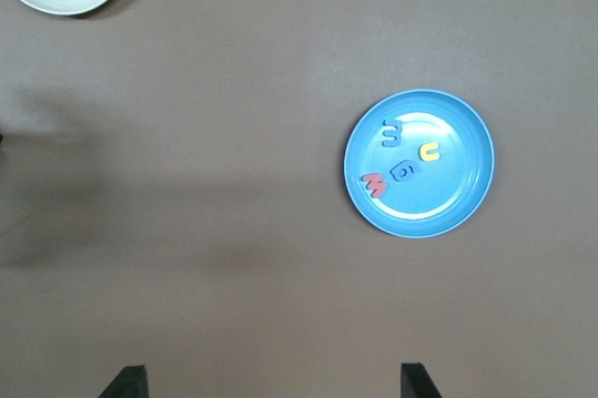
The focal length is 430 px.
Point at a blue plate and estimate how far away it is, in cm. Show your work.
Pixel: (418, 162)
Opposite edges: (344, 164), (494, 164)
Size in pixels = 494 - 344 = 150 px
Real size ≈ 19.8 cm
Distance from the camera = focal length × real size / size in pixels = 430 × 19.8 / 150 = 56.8 cm
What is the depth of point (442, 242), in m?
0.613
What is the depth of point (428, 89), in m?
0.547
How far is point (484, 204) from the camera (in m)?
0.599
